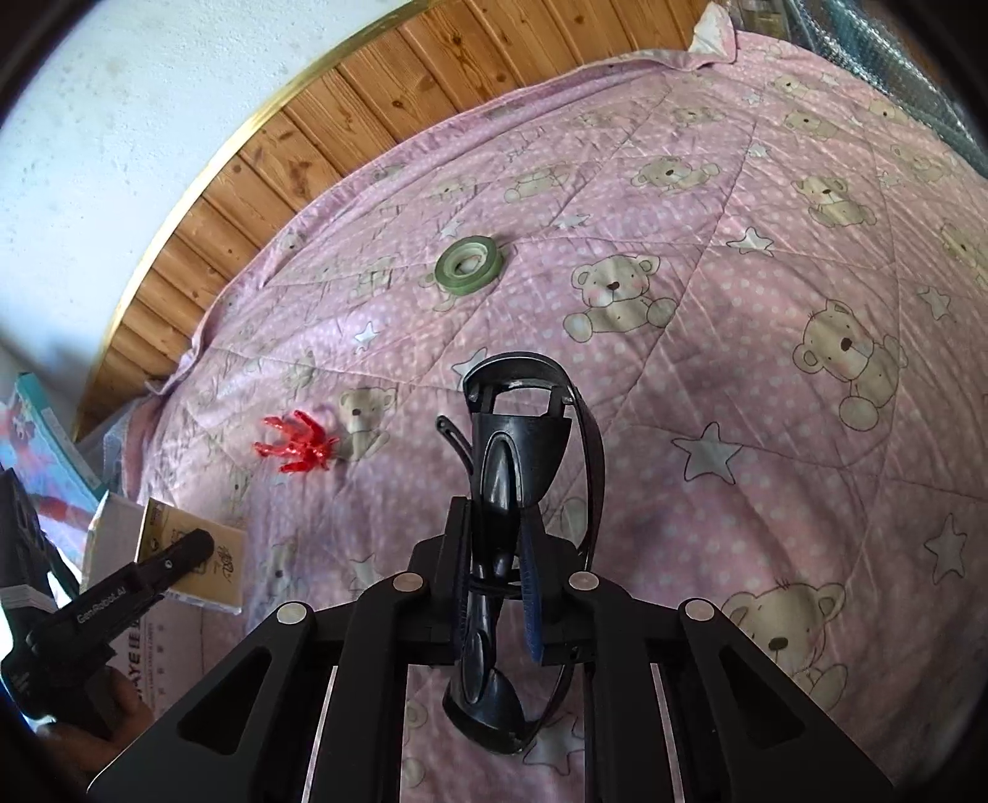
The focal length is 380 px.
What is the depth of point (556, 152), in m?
0.304
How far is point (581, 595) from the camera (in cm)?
7.4
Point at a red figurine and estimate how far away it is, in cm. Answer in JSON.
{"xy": [310, 444], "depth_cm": 24.0}
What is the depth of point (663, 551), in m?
0.124
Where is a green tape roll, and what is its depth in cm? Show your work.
Pixel: (471, 263)
Opposite edges: (436, 282), (498, 248)
Apparent size = sqrt((498 - 436)^2 + (282 - 248)^2) = 71 px
True size: about 4.9 cm
Distance = focal length * true size / apparent size = 380 * 4.9 / 71 = 26.2 cm
